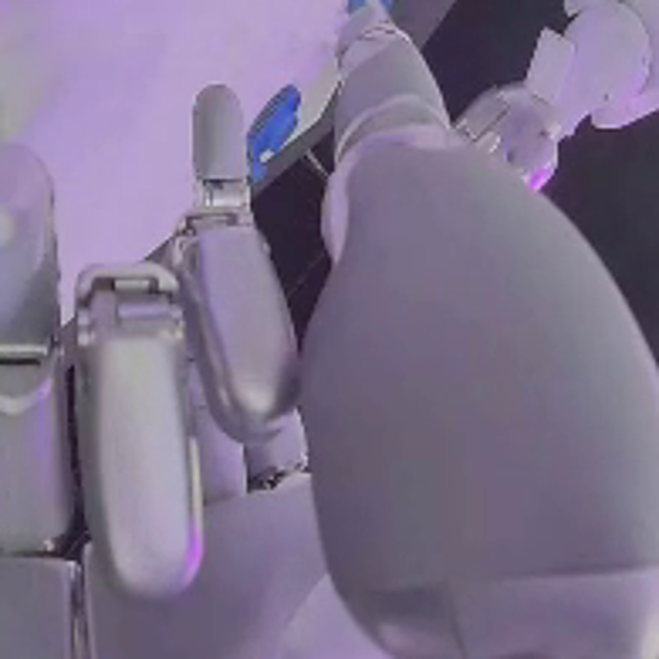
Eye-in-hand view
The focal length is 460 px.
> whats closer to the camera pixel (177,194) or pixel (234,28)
pixel (234,28)
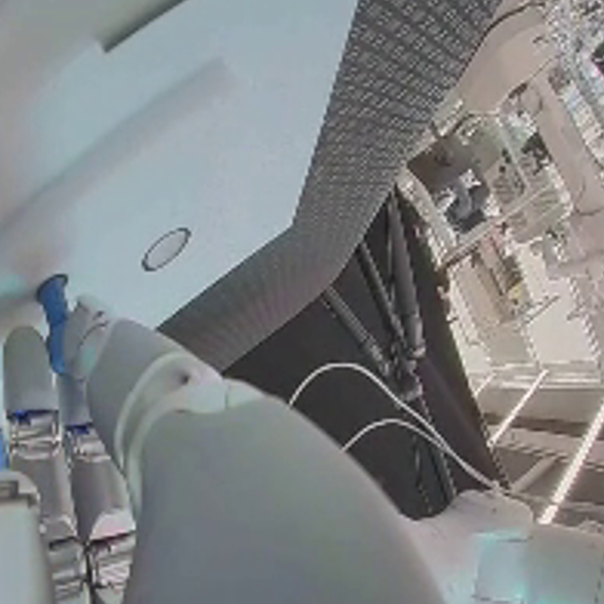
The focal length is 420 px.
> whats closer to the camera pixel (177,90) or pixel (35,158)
pixel (35,158)
